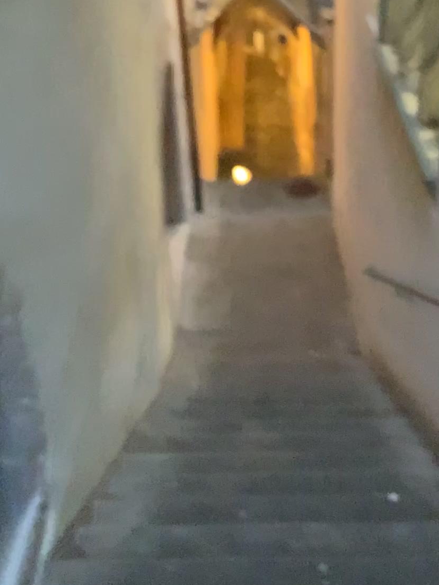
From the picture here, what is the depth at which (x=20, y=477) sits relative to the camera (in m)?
2.79

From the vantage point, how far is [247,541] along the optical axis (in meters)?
3.17

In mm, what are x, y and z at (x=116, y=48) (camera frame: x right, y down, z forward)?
(-538, -1273, 4437)

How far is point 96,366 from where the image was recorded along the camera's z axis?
382cm

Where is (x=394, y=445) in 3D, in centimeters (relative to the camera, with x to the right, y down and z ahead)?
(89, 78, 441)

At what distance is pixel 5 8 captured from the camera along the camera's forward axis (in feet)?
8.31

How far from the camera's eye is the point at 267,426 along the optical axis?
16.4ft

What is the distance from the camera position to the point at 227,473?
410 cm

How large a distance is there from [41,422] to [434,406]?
2380mm

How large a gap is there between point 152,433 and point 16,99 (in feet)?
9.01

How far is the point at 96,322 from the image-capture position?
12.5 feet

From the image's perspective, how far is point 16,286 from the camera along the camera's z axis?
2.66 m

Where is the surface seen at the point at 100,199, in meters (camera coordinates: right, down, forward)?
(-0.54, -0.42, 3.88)

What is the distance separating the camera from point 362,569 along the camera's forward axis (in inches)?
114
